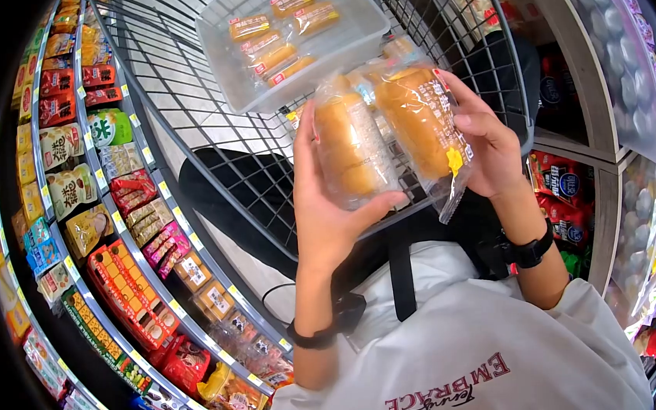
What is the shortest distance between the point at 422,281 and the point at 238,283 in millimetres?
1094

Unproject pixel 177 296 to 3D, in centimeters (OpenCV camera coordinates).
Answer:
(-149.0, 87.1, 185.5)

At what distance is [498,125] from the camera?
151 millimetres

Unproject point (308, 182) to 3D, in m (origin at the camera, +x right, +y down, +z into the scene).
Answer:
(-0.017, -0.020, 0.207)

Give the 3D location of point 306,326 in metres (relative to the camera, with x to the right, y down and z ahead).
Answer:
(-0.027, 0.141, 0.250)

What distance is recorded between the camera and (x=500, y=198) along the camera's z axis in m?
0.21

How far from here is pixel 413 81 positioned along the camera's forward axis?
149 millimetres

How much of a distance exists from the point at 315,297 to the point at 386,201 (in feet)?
0.41

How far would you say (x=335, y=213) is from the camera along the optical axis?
207mm

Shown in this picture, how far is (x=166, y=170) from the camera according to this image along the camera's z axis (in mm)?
959

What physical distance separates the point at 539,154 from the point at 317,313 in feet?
2.00

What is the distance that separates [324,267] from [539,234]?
25.2cm

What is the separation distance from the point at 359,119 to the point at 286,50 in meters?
0.35

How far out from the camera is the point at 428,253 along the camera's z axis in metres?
0.32

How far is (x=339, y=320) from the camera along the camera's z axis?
283 millimetres

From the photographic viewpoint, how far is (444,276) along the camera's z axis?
11.91 inches

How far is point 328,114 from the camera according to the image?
0.607 ft
